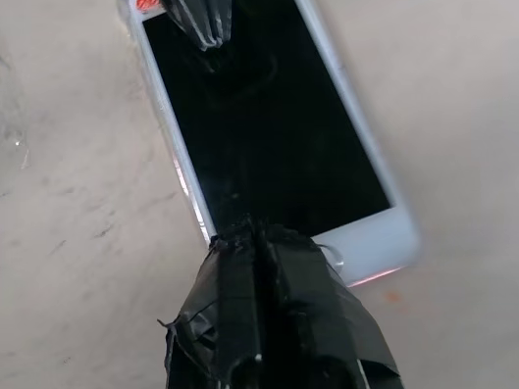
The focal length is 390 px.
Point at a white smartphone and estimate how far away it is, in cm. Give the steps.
Pixel: (288, 129)
Endpoints: (175, 164), (350, 85)
Span in pixels = √((350 - 175)² + (164 - 85)²) = 192 px
Real span ≈ 6.0 cm
Depth = focal length × real span / span in pixels = 390 × 6.0 / 192 = 12.2 cm
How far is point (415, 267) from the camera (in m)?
0.109
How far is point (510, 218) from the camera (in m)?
0.109
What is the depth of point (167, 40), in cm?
12.8
